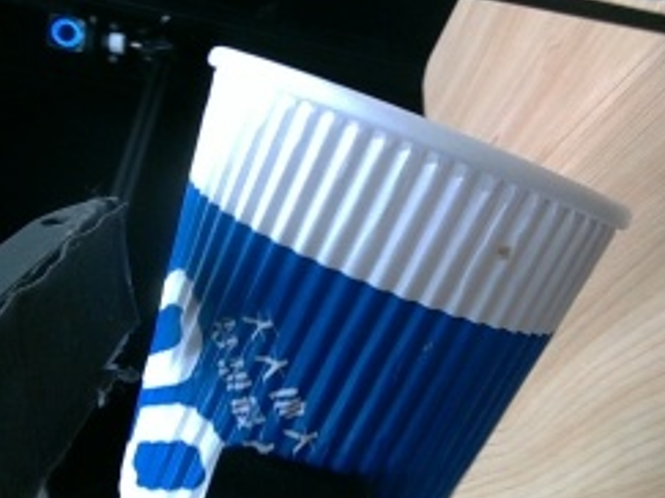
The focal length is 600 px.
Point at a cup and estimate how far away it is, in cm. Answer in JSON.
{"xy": [354, 324], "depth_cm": 7.3}
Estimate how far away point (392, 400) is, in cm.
7.9
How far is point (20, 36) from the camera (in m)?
1.291
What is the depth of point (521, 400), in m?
0.330
